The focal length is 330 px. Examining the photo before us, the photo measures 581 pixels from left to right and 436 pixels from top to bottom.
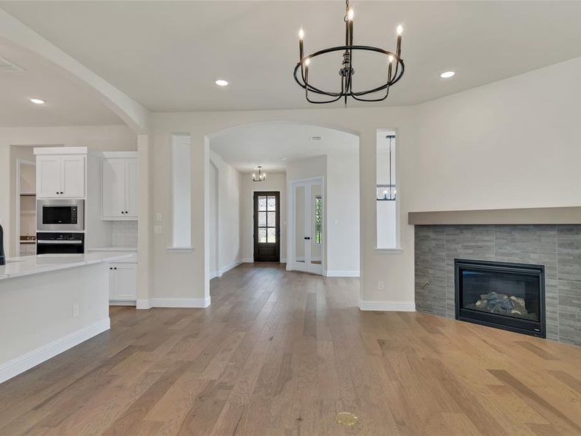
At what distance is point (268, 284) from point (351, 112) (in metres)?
3.76

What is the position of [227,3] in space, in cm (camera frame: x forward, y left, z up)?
(251, 48, 162)

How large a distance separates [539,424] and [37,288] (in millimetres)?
3948

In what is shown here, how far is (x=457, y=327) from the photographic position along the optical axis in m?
3.98

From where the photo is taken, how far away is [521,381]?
2583mm

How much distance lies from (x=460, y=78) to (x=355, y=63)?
1345 mm

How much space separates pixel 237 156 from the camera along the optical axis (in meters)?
8.09

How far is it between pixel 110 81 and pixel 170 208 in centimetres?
183

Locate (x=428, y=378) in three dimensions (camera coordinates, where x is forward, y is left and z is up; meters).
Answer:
(2.64, -1.09, -1.27)

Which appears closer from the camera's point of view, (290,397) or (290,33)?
(290,397)

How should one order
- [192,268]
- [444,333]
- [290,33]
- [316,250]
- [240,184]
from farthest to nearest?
[240,184] > [316,250] > [192,268] > [444,333] > [290,33]

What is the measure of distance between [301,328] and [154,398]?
1921 mm

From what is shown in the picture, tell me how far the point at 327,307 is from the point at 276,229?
6067 mm

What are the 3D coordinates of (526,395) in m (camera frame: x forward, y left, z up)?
(2.37, -1.68, -1.26)

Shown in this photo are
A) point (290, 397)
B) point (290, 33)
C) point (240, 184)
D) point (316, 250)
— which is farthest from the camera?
point (240, 184)

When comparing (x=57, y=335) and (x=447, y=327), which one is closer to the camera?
(x=57, y=335)

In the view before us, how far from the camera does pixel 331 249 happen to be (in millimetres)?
7879

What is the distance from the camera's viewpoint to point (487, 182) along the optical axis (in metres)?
4.06

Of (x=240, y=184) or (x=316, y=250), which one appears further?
(x=240, y=184)

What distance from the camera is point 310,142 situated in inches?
266

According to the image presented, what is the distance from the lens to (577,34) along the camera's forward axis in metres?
2.97

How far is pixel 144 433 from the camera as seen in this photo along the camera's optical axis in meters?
1.93

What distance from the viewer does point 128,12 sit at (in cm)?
261
